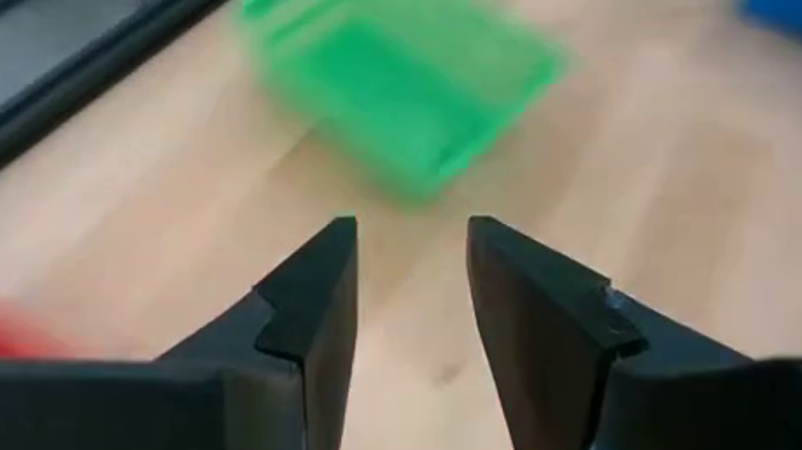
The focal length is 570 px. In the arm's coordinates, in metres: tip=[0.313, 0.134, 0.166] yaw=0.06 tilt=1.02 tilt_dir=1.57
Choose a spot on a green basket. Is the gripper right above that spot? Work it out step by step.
Green basket: at (396, 58)
Going straight down, the gripper lands at: (343, 440)
Gap right in the picture ≈ 0.029 m
Gap up in the picture ≈ 0.226 m
Picture right, in the arm's axes = (cos(yaw), sin(yaw)) = (cos(0.06), sin(0.06)) = (0.998, 0.060)
Picture up, in the arm's axes = (-sin(yaw), cos(yaw)) = (-0.060, 0.998)
Move = gap right * picture right + gap up * picture up = 0.029 * (0.998, 0.060) + 0.226 * (-0.060, 0.998) = (0.015, 0.227) m
Goal = tip + move = (0.313, 0.134) + (0.015, 0.227) = (0.328, 0.361) m
Distance to move = sqrt(0.015^2 + 0.227^2) = 0.227 m
Lined up (within 0.02 m)? 0.227 >= 0.02, so no
